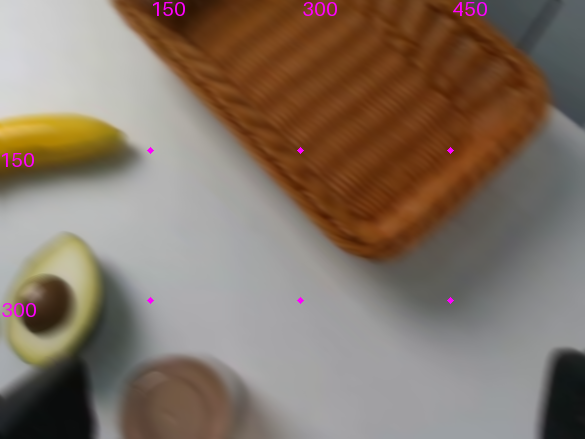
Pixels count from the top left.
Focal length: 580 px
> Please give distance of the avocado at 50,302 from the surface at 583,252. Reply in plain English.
The real-world distance between the avocado at 50,302 and the surface at 583,252 is approximately 0.399 m.
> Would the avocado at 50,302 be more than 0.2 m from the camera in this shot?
Yes
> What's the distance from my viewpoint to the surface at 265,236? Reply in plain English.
Along the camera's viewing axis, the surface at 265,236 is 0.459 m out.
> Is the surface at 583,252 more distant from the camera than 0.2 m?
Yes
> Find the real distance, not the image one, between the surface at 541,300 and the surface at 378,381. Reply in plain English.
The direct distance between the surface at 541,300 and the surface at 378,381 works out to 0.143 m.
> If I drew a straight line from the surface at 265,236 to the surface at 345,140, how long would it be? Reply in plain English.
A straight line from the surface at 265,236 to the surface at 345,140 would be 0.101 m long.
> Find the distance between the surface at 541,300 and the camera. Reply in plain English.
The distance from the camera to the surface at 541,300 is 0.456 m.
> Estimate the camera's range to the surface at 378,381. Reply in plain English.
The depth of the surface at 378,381 is 0.435 m.
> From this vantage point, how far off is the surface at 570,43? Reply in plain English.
The surface at 570,43 appears at a camera distance of 0.535 m.
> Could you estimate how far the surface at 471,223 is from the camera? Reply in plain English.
The camera is separated from the surface at 471,223 by 0.470 m.
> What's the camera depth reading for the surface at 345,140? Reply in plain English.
Relative to the camera, the surface at 345,140 sits at a depth of 0.470 m.
